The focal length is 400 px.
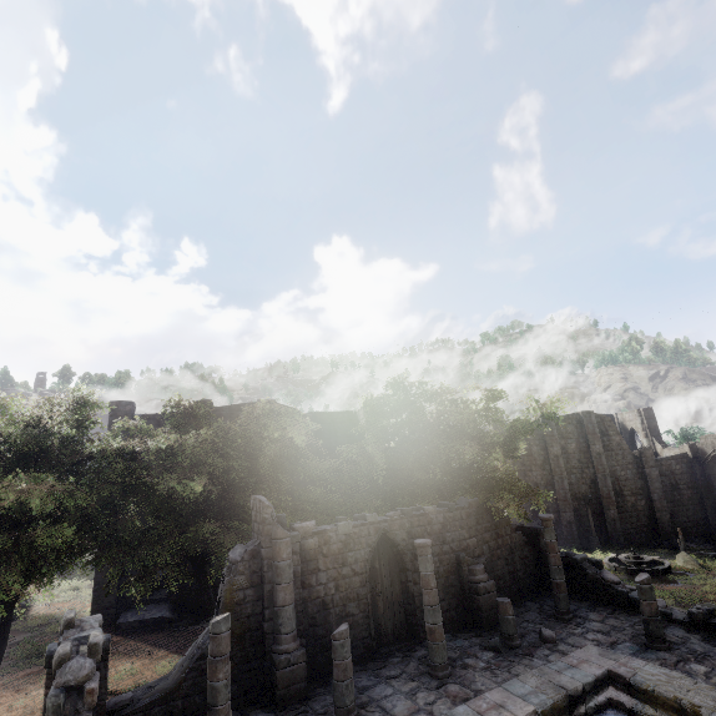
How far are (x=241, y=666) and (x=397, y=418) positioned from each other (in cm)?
1062

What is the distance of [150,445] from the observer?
15752mm

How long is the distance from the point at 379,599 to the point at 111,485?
11.1 meters

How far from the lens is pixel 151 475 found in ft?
57.9

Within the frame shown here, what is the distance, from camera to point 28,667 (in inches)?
716

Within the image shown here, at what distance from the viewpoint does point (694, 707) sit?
10553 mm

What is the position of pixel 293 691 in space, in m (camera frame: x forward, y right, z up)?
(12.64, -1.97, -10.28)

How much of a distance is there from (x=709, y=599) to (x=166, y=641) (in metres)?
29.2

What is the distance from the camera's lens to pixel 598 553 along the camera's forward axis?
3310 cm

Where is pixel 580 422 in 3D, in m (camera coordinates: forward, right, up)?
(40.44, 22.49, -6.66)

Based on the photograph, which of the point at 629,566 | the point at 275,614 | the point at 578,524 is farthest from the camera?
the point at 578,524

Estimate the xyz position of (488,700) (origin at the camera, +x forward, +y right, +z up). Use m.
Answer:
(11.21, 3.56, -9.38)

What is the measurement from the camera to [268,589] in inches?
528

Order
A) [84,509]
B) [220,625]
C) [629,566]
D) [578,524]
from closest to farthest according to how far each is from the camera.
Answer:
[220,625], [84,509], [629,566], [578,524]

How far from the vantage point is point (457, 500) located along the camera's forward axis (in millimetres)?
19295

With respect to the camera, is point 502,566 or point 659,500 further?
point 659,500

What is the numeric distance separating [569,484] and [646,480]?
25.2ft

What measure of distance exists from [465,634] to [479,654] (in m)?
1.83

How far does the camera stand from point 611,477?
39.3 metres

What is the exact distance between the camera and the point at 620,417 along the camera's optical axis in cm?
4947

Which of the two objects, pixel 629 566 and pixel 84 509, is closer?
pixel 84 509

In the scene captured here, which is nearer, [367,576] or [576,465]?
[367,576]

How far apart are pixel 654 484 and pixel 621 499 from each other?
353 cm
